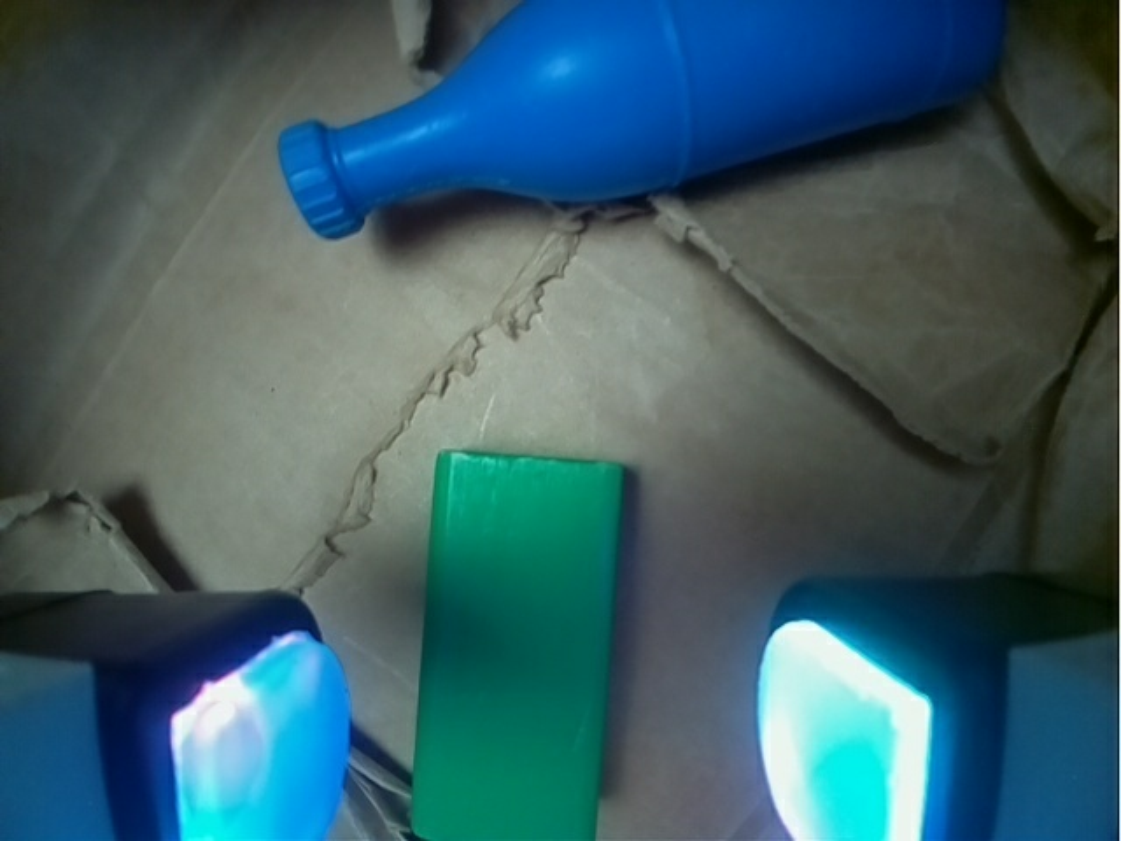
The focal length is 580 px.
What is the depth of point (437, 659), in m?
0.090
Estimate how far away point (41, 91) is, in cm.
10.1
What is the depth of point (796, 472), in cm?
10.1
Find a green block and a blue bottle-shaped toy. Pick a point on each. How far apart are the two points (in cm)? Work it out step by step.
Green block: pixel (522, 547), depth ≈ 9.0 cm
Blue bottle-shaped toy: pixel (589, 100), depth ≈ 8.0 cm
Offset across the image ≈ 6.5 cm
Depth offset = 9.0 - 8.0 = 1.0 cm
Straight-line distance = √(offset across the image² + depth offset²) = √(6.5² + 1.0²) = 6.6 cm
